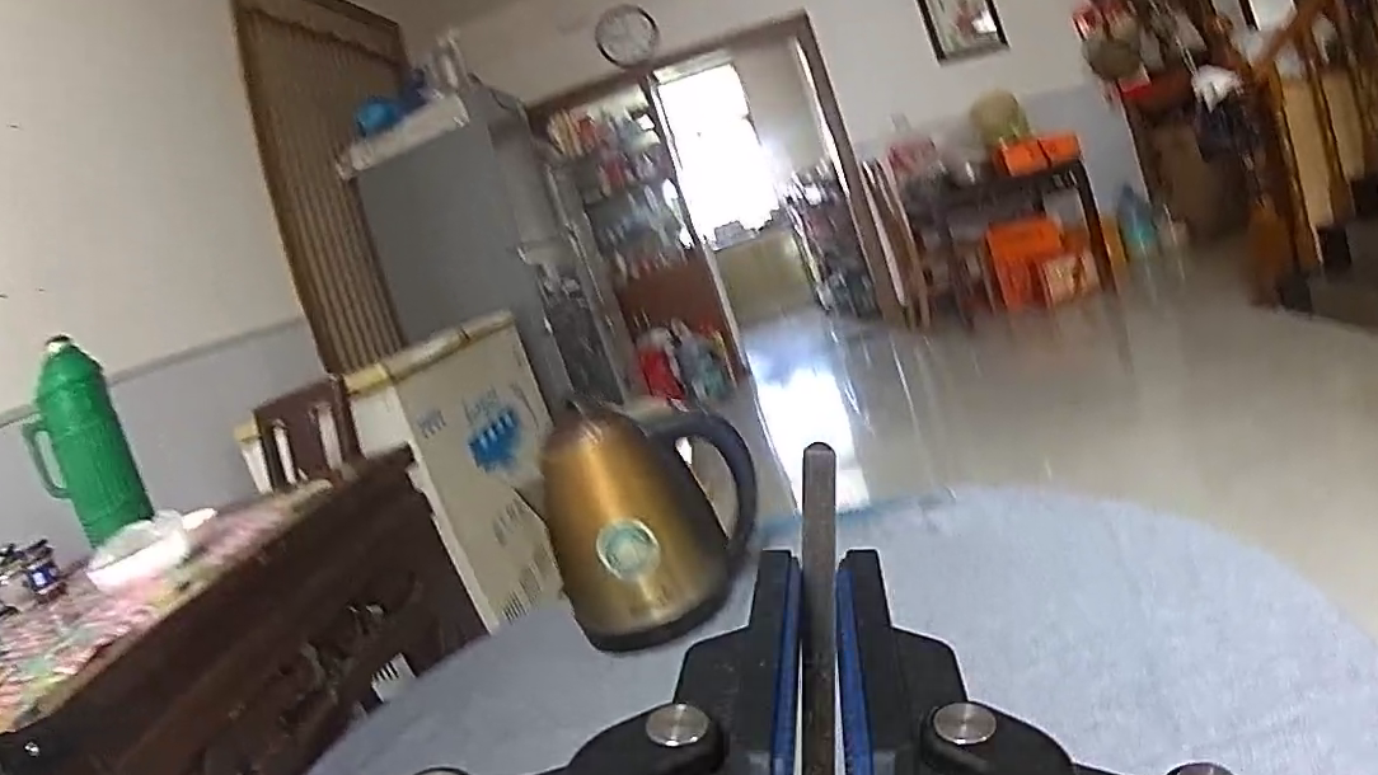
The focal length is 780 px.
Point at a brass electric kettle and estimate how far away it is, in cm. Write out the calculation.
Pixel: (648, 558)
Opposite edges: (648, 417), (648, 644)
Span in pixels = 644 - 417 = 227 px
Real span ≈ 20.9 cm
Depth = focal length * real span / span in pixels = 780 * 20.9 / 227 = 71.8 cm
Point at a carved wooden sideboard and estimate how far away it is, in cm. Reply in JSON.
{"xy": [231, 684], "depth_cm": 53.6}
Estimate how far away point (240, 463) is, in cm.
174.8
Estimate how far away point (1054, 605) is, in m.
0.55
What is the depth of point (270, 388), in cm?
198.3
